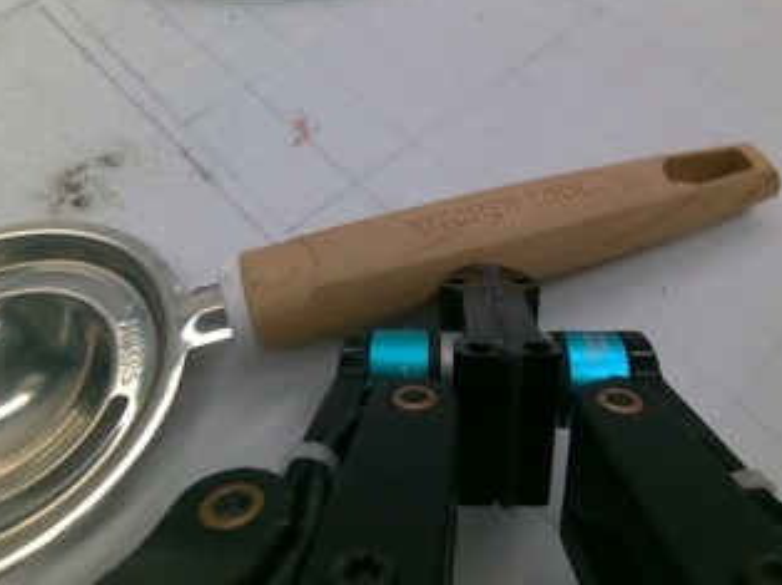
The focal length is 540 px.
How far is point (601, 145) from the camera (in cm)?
13.8
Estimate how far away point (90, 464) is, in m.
0.098
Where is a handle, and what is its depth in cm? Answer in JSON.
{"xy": [504, 232], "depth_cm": 10.2}
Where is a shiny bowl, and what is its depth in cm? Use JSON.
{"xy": [18, 387], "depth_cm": 10.5}
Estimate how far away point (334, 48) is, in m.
0.156
